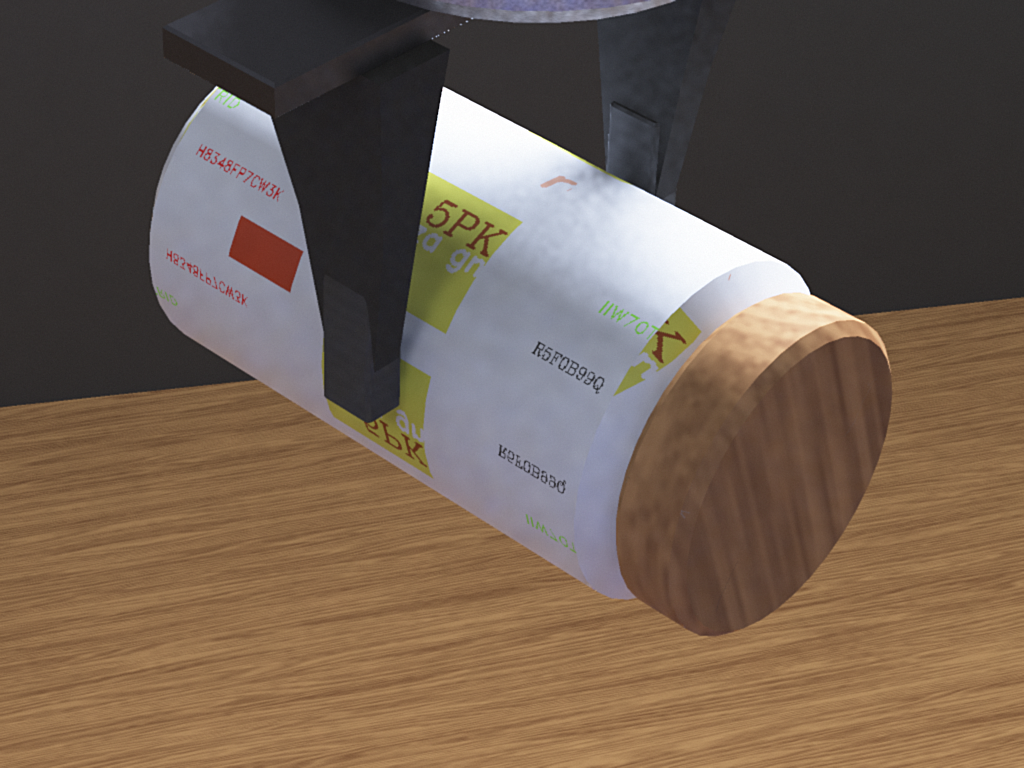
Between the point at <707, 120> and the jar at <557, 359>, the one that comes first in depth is the jar at <557, 359>.
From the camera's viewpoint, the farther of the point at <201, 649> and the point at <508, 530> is the point at <201, 649>.
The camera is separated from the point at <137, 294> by 2.94 m.
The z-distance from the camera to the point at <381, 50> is 0.41 m.
